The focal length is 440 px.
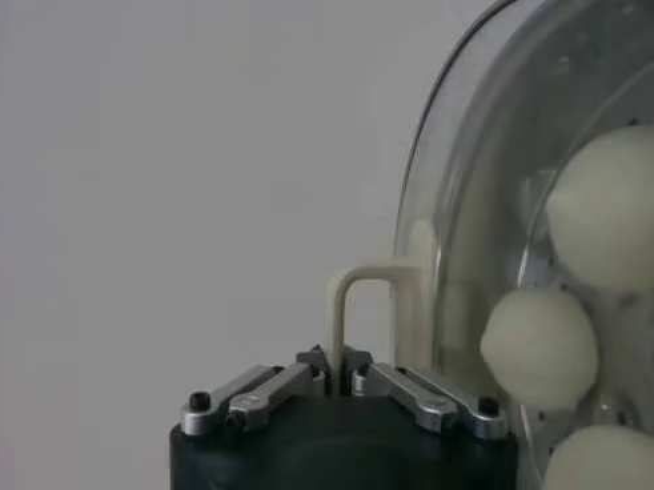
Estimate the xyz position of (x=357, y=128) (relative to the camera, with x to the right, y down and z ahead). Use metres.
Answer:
(0.034, -0.128, 0.485)

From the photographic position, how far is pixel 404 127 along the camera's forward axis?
1.601 feet

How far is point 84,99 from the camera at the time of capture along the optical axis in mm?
467

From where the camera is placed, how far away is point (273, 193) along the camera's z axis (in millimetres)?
499

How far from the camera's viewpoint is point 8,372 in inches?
18.74

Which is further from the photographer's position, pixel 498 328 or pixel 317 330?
pixel 317 330

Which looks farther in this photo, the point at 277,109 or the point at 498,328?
the point at 277,109

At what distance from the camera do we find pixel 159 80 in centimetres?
46.9

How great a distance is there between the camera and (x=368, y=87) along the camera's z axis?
0.477 meters

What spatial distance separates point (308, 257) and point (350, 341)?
0.110m

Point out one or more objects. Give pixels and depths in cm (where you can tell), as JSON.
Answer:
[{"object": "cover", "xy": [460, 173]}, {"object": "steamed baozi", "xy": [630, 207], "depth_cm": 17.9}]

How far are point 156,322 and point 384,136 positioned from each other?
1.085 ft

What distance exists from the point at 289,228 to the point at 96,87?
25.9cm

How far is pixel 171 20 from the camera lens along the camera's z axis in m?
0.467

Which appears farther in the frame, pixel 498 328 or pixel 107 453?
pixel 107 453

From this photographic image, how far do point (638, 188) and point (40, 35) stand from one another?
0.555 m

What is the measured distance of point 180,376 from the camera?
0.491 meters

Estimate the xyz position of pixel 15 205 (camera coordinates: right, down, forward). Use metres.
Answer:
(-0.346, -0.043, 0.472)
